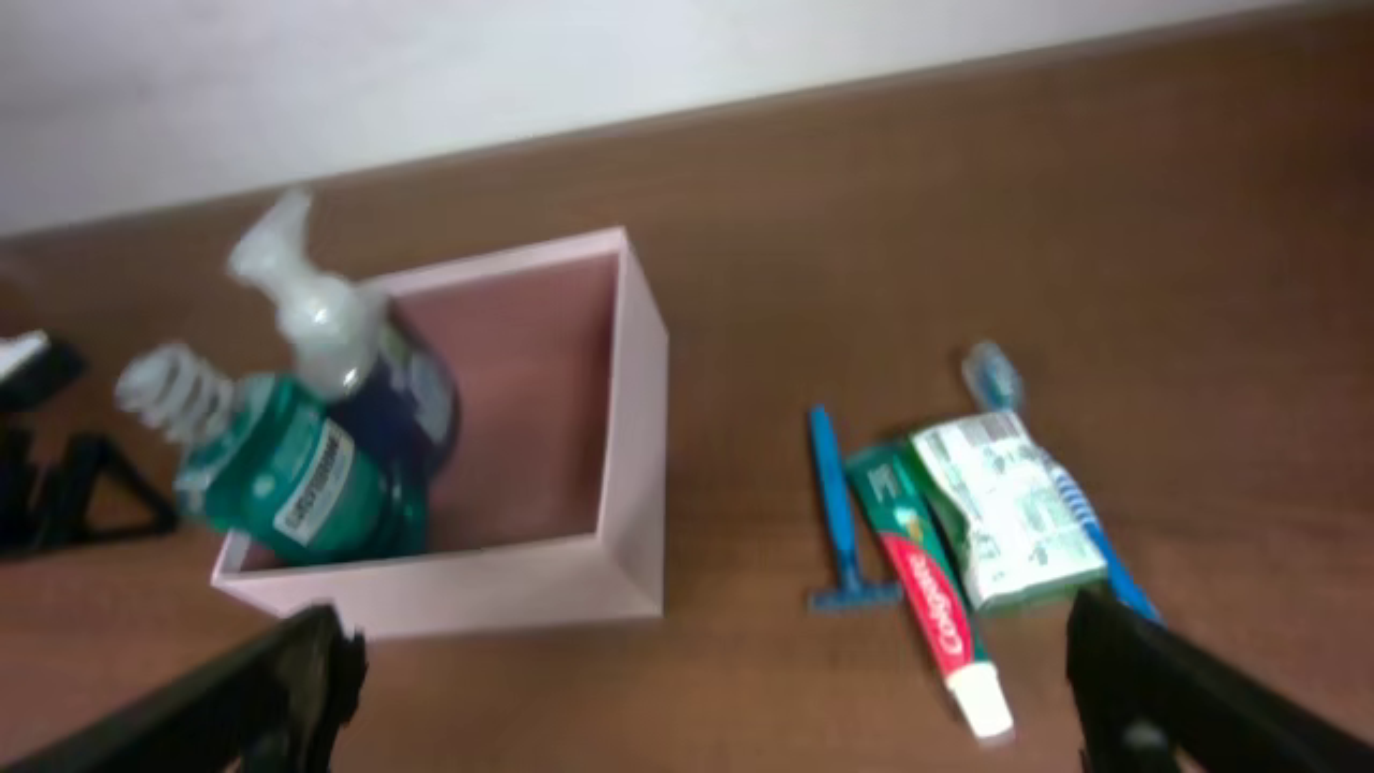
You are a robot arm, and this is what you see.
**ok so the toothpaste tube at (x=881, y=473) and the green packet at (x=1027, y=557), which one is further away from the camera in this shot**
toothpaste tube

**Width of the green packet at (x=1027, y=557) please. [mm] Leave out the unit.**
50

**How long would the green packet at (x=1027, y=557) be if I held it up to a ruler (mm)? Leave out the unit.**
87

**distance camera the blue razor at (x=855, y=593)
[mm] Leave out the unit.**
323

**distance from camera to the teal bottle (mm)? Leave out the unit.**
322

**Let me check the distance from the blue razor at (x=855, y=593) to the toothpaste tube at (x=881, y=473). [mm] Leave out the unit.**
64

